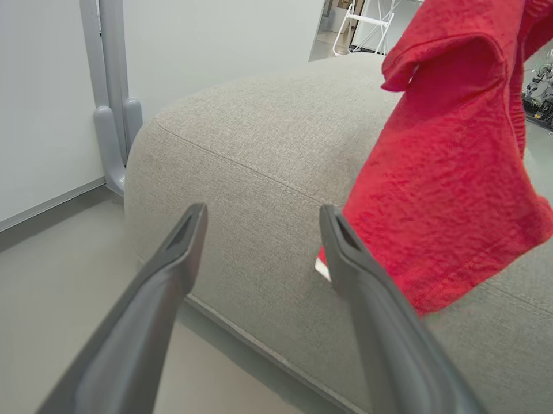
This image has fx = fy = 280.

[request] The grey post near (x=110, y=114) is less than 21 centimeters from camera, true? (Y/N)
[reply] N.
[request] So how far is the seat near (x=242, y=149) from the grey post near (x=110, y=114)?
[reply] 39.0 centimeters.
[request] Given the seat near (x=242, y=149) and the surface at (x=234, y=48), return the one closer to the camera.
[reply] The seat near (x=242, y=149).
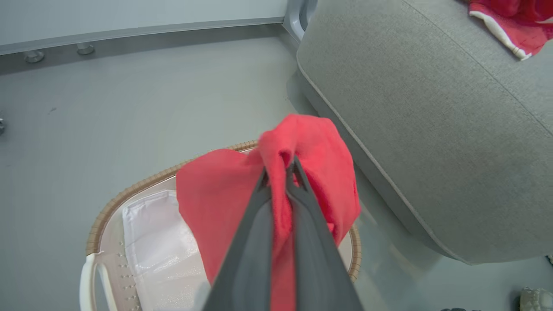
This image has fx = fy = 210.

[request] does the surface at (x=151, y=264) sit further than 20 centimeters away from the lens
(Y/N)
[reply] Y.
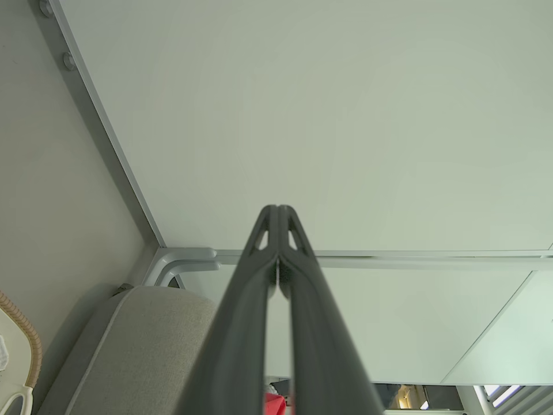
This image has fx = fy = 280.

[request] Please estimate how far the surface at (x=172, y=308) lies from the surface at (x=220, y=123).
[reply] 41.1 centimeters.
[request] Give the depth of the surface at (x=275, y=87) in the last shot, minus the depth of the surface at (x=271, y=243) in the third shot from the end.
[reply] 26.4 centimeters.
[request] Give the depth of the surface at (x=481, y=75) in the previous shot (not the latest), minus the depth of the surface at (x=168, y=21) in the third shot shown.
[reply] -21.3 centimeters.
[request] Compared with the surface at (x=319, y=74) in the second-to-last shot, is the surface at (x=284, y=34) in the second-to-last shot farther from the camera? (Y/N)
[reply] Y.
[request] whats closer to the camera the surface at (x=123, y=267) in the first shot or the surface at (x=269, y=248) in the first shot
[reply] The surface at (x=269, y=248) in the first shot.
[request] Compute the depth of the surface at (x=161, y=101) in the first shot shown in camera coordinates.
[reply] 64.6 centimeters.
